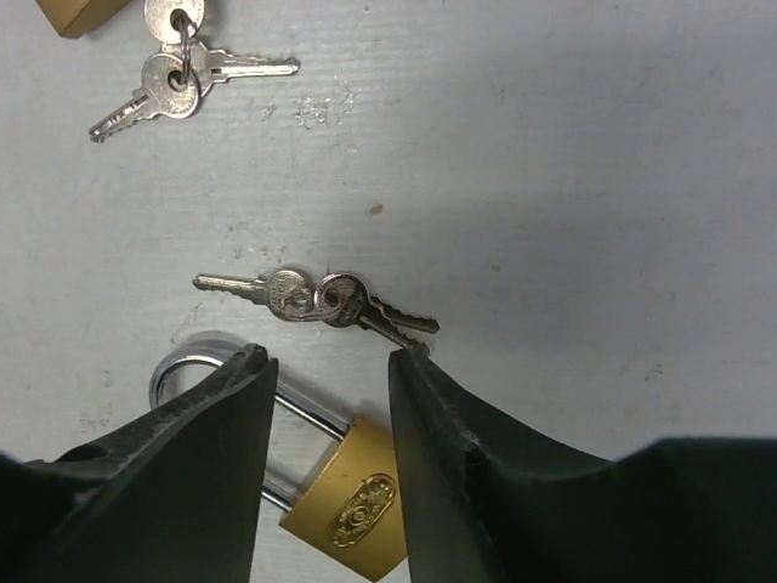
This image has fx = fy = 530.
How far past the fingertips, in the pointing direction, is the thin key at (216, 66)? 7.4 cm
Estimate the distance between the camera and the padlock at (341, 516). 19.2 cm
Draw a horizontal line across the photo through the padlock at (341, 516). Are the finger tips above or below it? above
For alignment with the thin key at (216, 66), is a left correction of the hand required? yep
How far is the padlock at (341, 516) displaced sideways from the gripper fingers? 0.4 cm to the right
